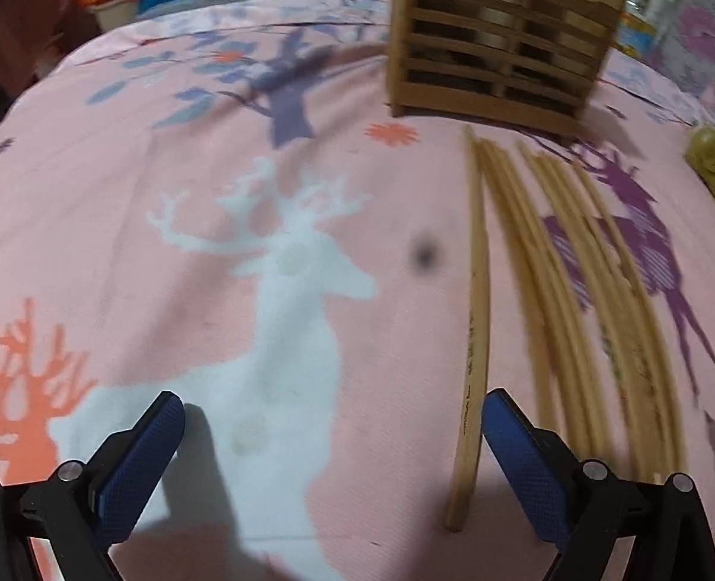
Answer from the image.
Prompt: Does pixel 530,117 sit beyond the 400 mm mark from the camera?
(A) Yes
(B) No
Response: (B) No

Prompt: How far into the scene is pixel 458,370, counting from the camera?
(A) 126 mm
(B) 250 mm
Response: (A) 126 mm

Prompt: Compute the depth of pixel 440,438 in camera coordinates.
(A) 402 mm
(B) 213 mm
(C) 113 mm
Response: (C) 113 mm

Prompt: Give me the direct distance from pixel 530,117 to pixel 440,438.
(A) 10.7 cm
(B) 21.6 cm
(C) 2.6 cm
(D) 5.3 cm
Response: (B) 21.6 cm

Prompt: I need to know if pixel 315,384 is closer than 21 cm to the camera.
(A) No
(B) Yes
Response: (B) Yes

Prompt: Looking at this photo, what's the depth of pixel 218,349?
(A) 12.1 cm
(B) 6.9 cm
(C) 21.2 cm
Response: (A) 12.1 cm

